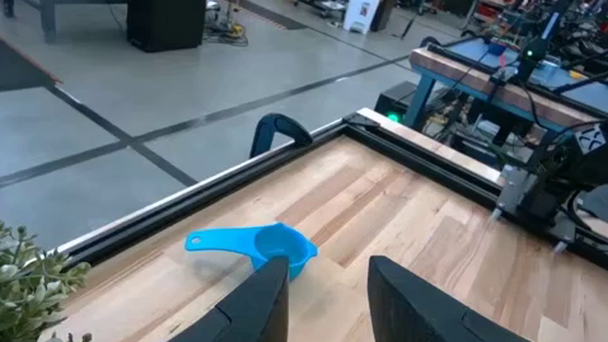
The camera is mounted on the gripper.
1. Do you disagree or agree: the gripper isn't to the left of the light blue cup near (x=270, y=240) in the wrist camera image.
agree
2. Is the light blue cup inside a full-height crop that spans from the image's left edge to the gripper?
yes
